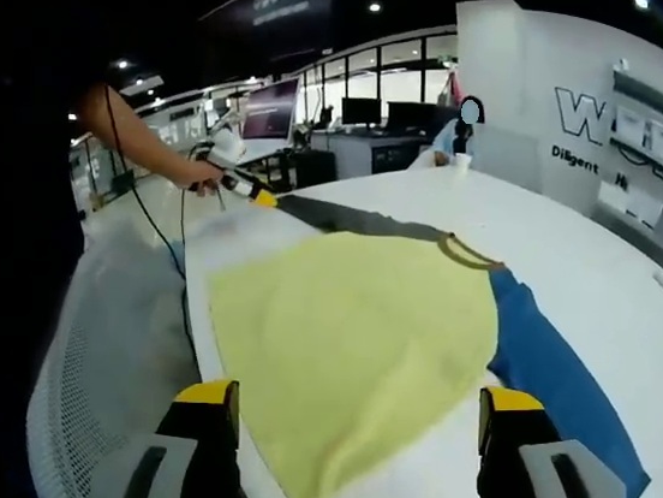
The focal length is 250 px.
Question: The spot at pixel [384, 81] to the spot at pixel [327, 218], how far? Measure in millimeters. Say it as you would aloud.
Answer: four thousand four hundred three millimetres

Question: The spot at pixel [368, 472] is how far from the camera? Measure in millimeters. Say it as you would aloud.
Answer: one hundred forty-three millimetres

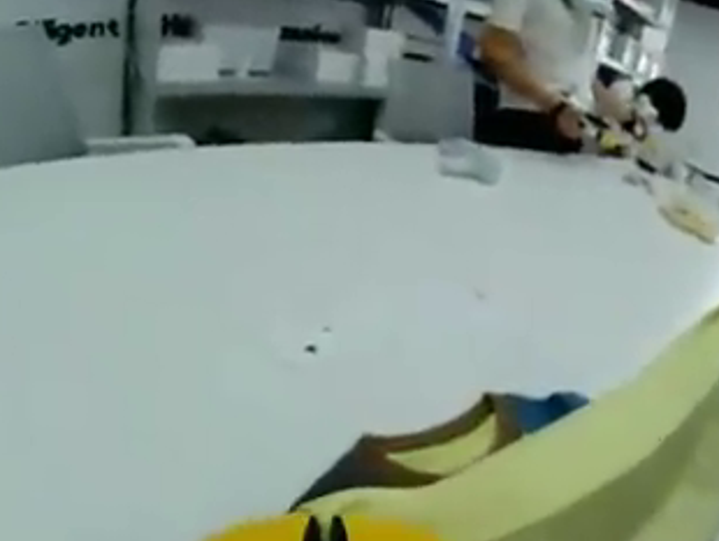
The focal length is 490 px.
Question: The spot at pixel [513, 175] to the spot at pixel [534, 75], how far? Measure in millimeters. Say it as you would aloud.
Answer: four hundred seventy-six millimetres

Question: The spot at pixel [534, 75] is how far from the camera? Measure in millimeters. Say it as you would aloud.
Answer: one thousand three hundred forty-eight millimetres

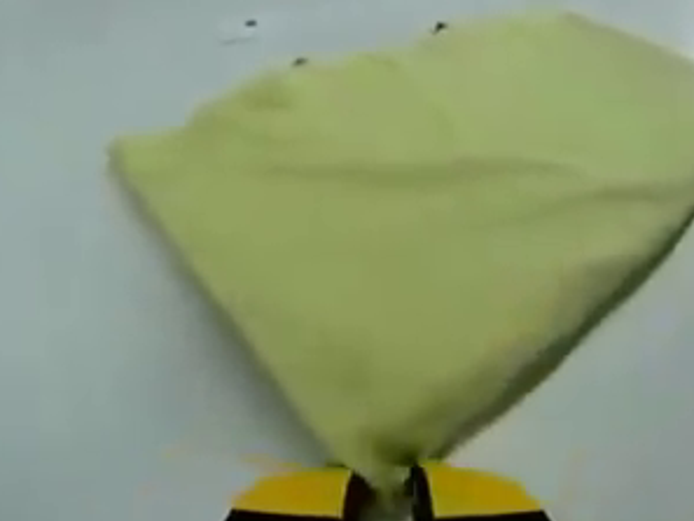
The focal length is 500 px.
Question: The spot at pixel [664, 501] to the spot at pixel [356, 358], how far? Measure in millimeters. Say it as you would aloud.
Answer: one hundred seven millimetres

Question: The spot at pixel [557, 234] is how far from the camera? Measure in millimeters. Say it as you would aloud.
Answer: one hundred seventy millimetres

